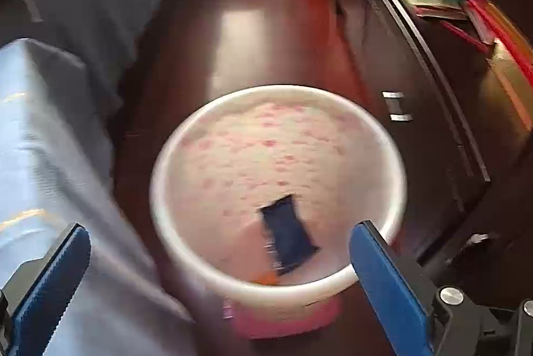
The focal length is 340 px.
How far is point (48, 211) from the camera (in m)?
0.20
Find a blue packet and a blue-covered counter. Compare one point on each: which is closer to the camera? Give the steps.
Blue packet: at (286, 235), depth: about 44.2 cm
Blue-covered counter: at (3, 150), depth: about 24.0 cm
Comparison: 24.0 < 44.2
Closer to the camera: blue-covered counter
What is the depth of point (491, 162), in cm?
30.5
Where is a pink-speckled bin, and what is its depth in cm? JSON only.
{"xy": [278, 105], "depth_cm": 35.9}
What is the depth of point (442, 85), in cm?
40.6
